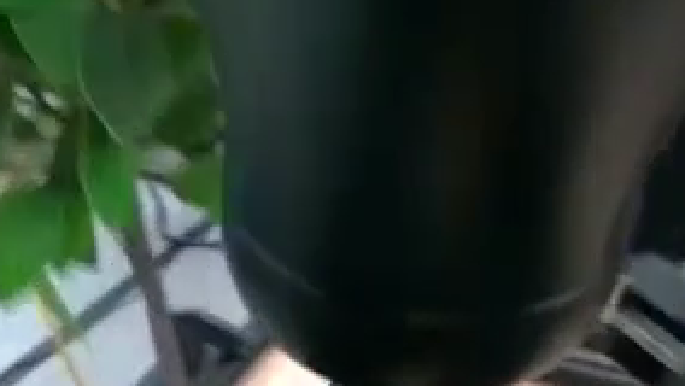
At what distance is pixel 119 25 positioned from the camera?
0.15m

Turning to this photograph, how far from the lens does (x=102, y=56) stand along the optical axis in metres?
0.15

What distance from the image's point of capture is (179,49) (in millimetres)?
160

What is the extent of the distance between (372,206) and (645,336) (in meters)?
0.26

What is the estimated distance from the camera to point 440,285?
0.199 ft

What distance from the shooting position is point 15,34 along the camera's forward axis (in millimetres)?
152

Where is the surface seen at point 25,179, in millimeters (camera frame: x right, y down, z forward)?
(-70, -3, 167)

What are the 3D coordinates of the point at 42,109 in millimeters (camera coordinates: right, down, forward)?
(-63, -18, 161)

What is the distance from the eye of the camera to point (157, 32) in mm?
156

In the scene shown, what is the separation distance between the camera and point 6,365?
197.1 centimetres

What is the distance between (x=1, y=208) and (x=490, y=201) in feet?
0.45

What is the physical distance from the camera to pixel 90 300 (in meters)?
2.27

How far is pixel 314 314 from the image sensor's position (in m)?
0.07

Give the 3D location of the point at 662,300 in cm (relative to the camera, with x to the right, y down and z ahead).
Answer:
(10.6, 3.7, 27.3)
